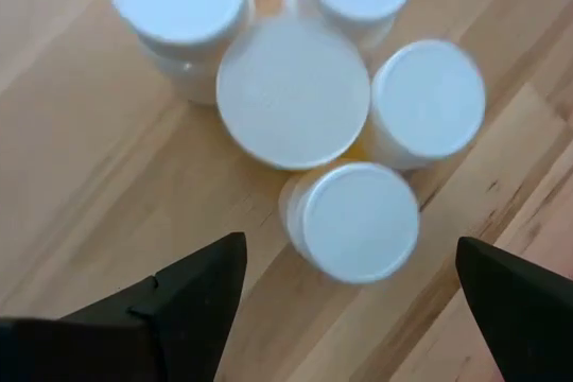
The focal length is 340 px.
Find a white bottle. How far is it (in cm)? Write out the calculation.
Location: (428, 93)
Endpoints: (371, 94), (482, 118)
Size in pixels = √((482 - 371)² + (118 - 94)²) = 114 px
Real size ≈ 3.6 cm
Distance = focal length × real size / size in pixels = 340 × 3.6 / 114 = 10.7 cm
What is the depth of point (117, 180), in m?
0.15
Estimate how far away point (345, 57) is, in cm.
10.2
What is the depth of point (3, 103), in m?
0.14
